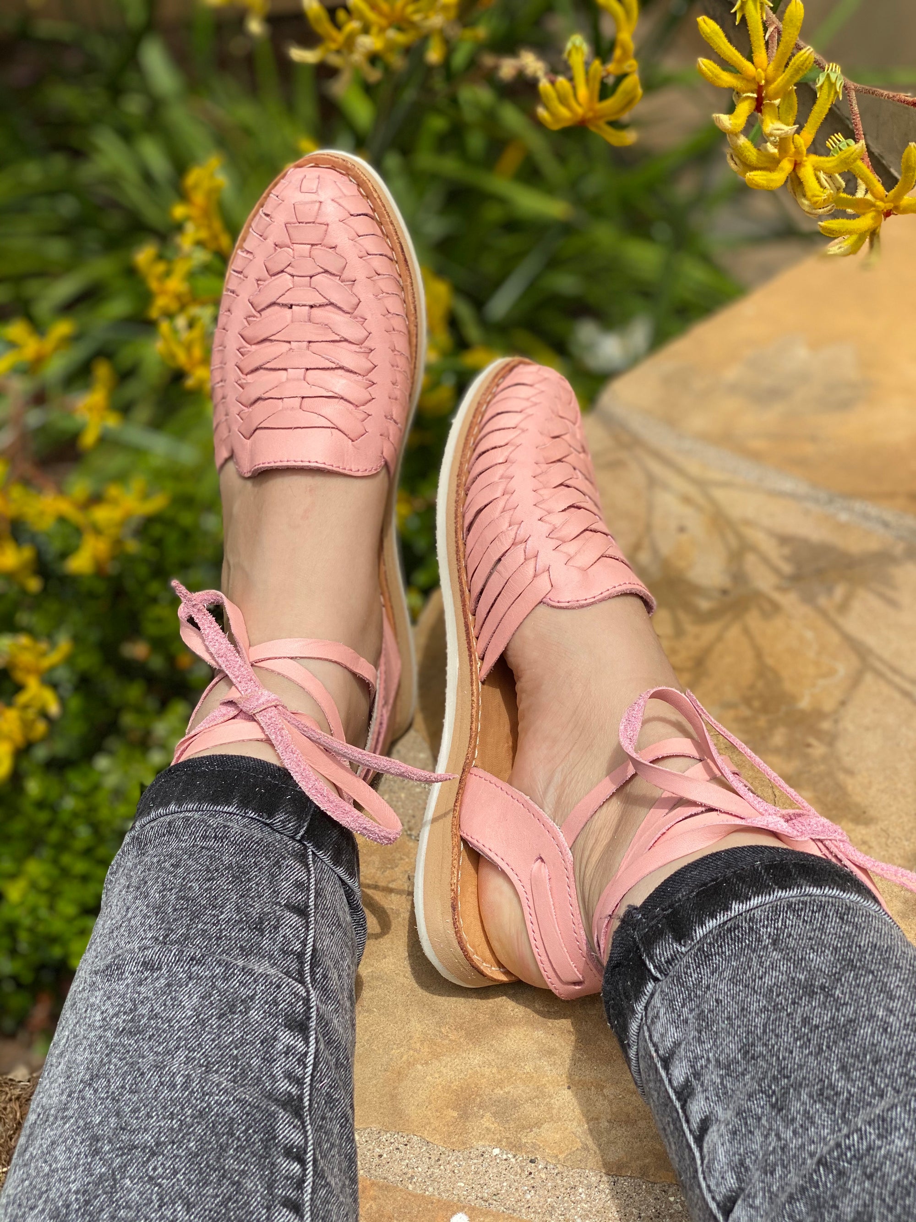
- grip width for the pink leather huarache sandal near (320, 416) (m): 0.073
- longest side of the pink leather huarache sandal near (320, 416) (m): 0.262
